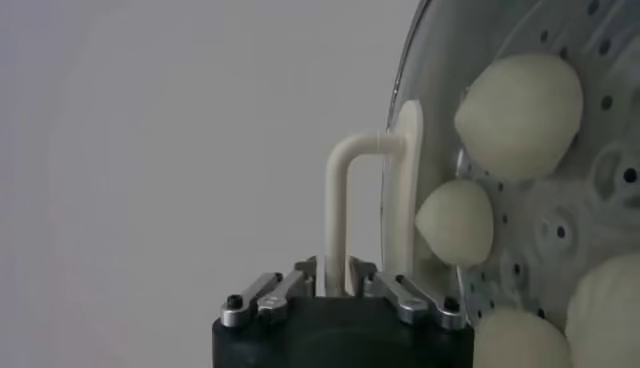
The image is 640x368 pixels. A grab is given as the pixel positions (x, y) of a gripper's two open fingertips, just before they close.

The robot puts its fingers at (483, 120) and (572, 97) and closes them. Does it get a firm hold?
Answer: Yes

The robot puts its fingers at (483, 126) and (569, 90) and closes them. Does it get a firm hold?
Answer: Yes

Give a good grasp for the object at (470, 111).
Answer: [[502, 186], [513, 47]]

